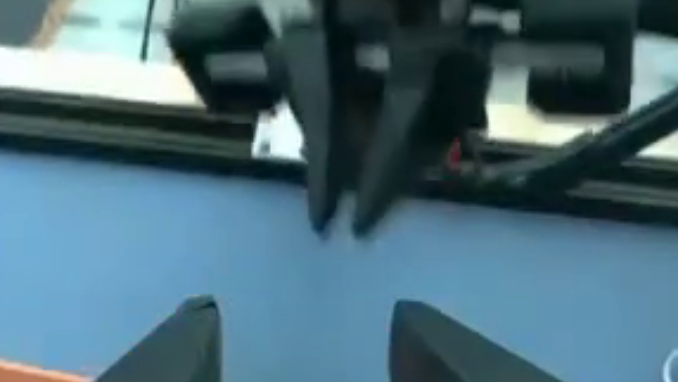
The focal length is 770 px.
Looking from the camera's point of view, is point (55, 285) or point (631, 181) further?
point (631, 181)

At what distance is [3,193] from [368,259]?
27.0cm

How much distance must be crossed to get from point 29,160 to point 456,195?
0.33 metres

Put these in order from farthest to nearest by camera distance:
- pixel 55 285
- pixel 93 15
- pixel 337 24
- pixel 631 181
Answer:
1. pixel 93 15
2. pixel 631 181
3. pixel 55 285
4. pixel 337 24

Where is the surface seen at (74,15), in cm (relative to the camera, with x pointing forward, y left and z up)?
(260.7, 93.0, 61.9)

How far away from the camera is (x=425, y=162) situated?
31.9cm

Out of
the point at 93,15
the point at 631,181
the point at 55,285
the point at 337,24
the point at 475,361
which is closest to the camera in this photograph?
the point at 475,361

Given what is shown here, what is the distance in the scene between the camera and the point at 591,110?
31.8 cm

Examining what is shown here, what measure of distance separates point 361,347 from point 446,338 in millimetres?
383

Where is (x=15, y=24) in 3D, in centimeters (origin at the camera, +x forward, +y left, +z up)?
(251.3, 110.9, 57.1)

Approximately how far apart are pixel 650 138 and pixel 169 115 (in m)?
0.36

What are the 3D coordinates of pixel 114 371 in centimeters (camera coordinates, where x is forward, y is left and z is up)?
(7.7, 2.3, -1.9)

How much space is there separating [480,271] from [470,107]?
0.25 m

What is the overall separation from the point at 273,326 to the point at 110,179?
19.1 cm

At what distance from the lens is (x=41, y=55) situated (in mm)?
686

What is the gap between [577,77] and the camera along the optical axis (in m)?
0.30

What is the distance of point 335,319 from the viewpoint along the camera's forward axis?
1.587ft

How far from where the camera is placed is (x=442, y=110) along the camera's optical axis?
31.2 centimetres

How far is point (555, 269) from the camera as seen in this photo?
556 mm

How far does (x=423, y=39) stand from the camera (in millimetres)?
306

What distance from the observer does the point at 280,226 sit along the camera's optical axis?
0.55 meters

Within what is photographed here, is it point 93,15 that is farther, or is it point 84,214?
point 93,15

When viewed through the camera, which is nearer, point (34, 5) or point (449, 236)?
point (449, 236)
